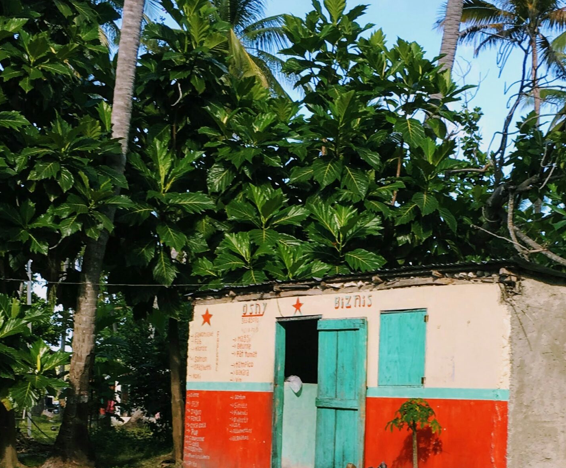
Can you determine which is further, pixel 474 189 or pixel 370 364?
pixel 474 189

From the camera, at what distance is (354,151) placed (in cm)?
1550

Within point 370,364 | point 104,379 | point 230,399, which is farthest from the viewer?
point 104,379

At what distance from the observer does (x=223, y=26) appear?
16.0 metres

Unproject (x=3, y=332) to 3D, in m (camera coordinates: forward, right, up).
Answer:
(13.69, -3.61, -1.27)

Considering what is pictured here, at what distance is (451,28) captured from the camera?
17970 millimetres

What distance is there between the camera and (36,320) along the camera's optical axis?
1407 centimetres

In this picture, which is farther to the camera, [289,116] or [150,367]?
[150,367]

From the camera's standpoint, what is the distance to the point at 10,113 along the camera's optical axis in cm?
1392

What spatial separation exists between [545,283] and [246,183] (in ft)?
23.9

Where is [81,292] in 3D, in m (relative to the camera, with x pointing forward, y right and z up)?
(14.90, -2.85, -0.82)

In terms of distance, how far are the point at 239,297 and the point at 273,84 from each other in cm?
1728

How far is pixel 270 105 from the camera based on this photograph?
16.9m

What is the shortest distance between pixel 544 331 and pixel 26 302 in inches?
324

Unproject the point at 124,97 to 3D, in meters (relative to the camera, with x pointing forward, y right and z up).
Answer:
(14.77, -2.26, 1.95)

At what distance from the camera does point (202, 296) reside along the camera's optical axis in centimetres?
1368

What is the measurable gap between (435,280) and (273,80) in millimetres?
20283

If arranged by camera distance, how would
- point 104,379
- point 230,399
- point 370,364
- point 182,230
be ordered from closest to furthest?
1. point 370,364
2. point 230,399
3. point 182,230
4. point 104,379

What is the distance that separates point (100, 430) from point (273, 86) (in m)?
12.4

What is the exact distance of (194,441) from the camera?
45.4 ft

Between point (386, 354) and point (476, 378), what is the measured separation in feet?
4.50

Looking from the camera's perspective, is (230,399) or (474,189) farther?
(474,189)

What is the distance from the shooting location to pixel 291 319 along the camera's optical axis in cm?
1203
